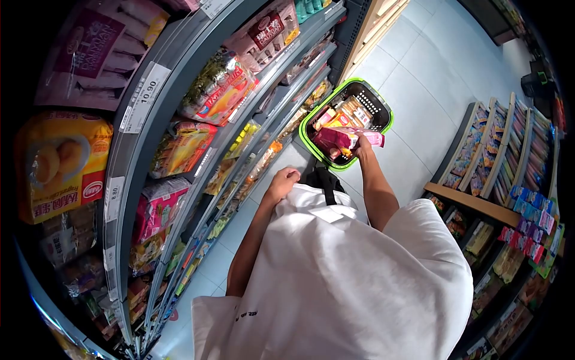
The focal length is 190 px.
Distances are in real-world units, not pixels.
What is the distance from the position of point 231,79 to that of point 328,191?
1.183 ft

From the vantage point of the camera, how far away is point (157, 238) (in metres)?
0.465

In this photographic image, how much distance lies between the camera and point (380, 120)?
1073mm

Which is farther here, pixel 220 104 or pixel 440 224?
pixel 220 104

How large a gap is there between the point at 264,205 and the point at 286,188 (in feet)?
0.236

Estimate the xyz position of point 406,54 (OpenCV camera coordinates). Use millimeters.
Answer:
(1013, -1123, 1096)

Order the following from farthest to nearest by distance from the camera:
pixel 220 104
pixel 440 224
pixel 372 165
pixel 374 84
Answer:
pixel 374 84, pixel 372 165, pixel 220 104, pixel 440 224

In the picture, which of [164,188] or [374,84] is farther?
[374,84]

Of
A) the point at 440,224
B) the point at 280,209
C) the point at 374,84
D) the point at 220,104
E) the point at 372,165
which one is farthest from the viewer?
the point at 374,84

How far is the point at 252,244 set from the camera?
0.414 meters

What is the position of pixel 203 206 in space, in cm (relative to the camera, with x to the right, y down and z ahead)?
(-41.7, 11.3, 79.1)

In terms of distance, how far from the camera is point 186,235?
0.860 m

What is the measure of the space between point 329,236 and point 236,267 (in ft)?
0.797

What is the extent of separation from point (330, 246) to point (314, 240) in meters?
0.028

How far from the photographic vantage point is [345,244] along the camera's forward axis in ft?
0.909

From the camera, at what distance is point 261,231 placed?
1.412 ft

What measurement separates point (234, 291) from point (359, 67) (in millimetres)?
1658

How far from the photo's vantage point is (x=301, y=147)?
1421 millimetres

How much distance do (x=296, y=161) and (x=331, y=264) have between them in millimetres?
1260

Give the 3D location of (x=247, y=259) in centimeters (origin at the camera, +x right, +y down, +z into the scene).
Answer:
(-10.3, 18.0, 39.6)

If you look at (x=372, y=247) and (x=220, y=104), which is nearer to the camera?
(x=372, y=247)

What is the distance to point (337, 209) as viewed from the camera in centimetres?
39.3

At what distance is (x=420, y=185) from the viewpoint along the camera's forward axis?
1.387 meters
